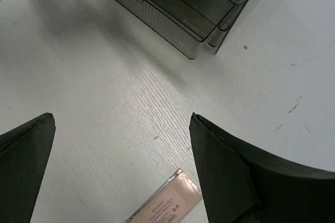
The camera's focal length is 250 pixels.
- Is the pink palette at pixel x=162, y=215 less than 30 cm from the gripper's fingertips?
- yes
